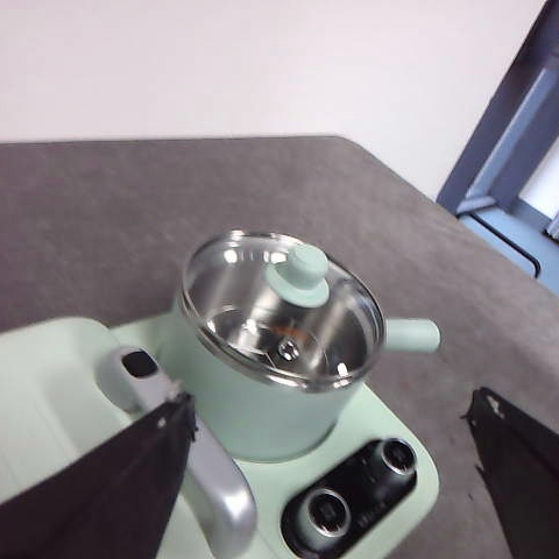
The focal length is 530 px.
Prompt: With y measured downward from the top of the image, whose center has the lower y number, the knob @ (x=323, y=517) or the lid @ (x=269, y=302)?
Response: the lid

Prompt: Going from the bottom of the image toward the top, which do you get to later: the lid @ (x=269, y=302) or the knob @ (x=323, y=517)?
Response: the lid

